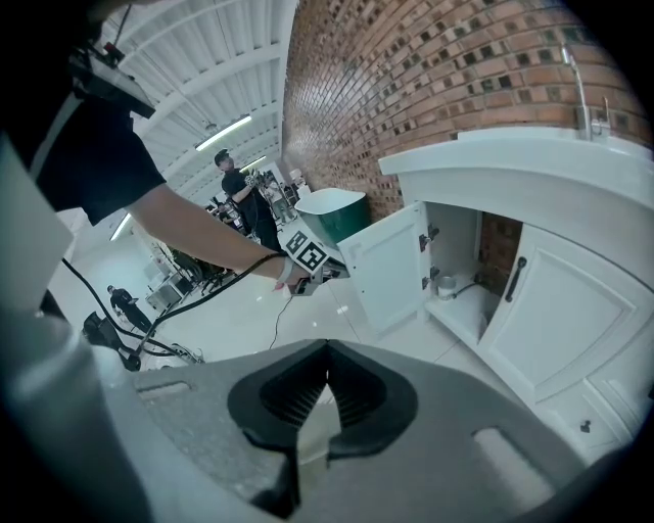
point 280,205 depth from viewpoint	476cm.
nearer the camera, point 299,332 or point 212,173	Point 299,332.
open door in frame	1.
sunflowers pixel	Not found.
